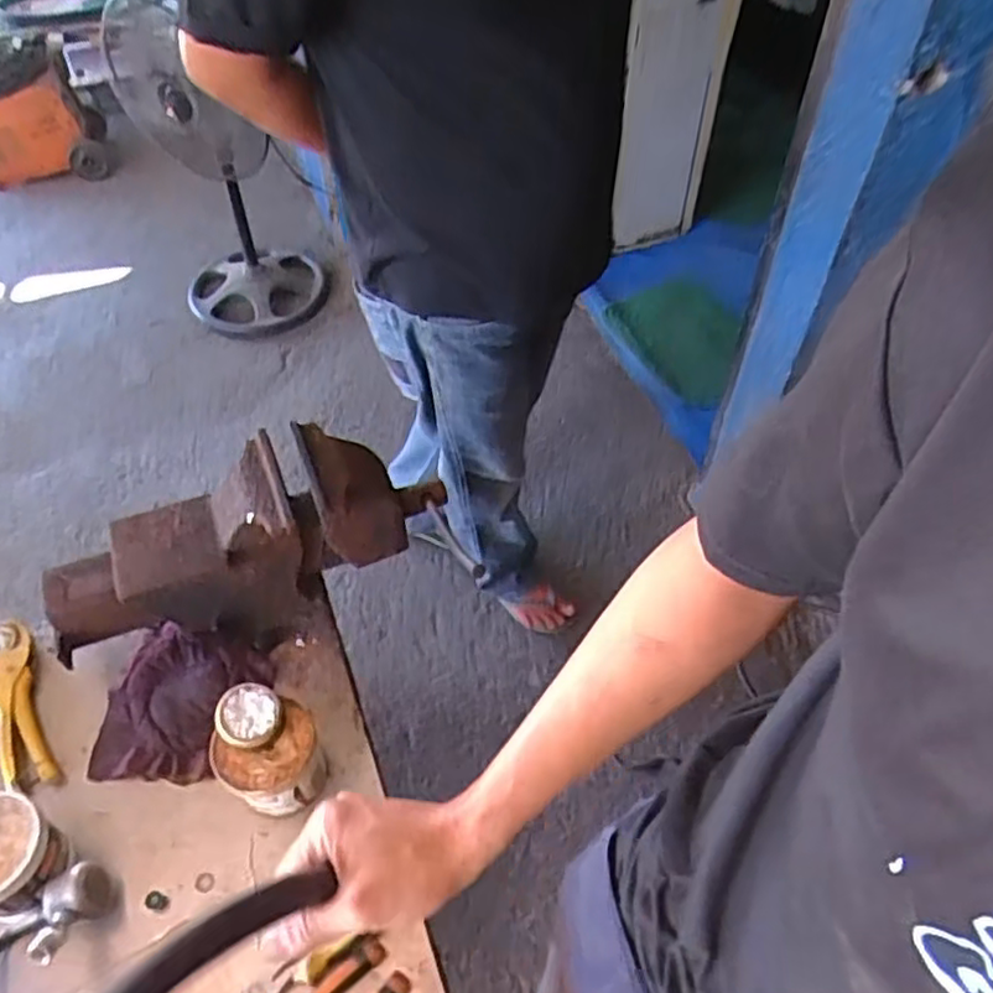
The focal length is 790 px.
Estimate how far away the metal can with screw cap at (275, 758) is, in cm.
73.9
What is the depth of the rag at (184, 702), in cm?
81.8
